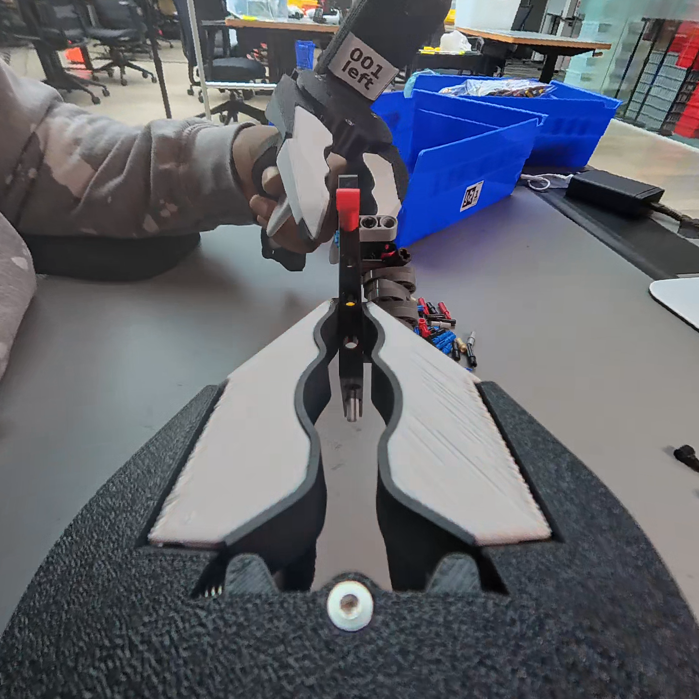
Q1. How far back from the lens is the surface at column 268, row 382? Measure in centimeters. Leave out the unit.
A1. 9.6

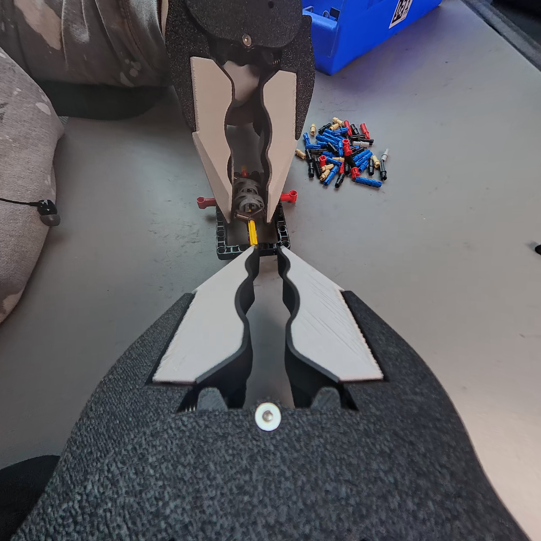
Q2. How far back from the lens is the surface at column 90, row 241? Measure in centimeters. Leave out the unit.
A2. 20.2

